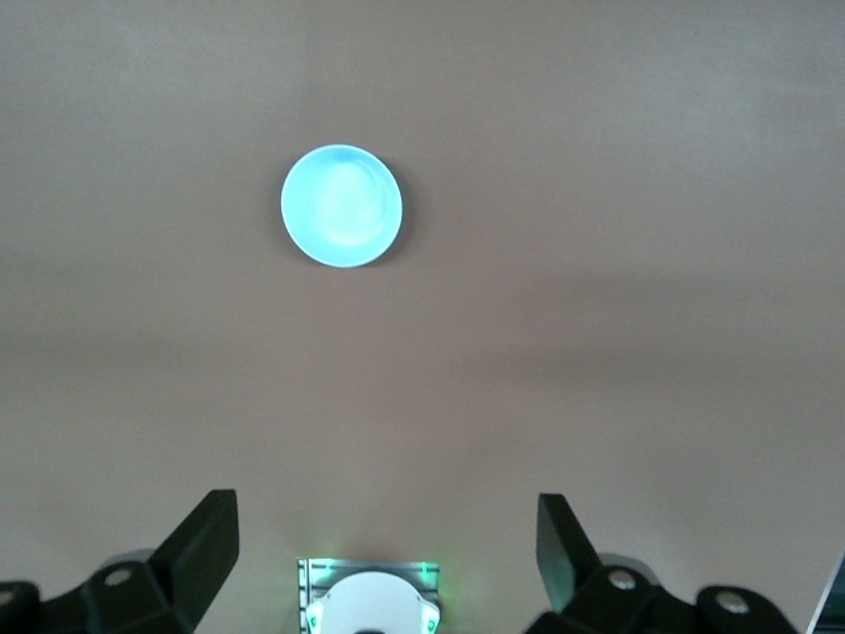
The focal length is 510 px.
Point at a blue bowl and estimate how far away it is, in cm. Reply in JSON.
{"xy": [339, 206], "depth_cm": 54.7}
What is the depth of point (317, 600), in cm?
70.7
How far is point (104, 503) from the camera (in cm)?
65.6
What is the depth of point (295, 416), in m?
0.624
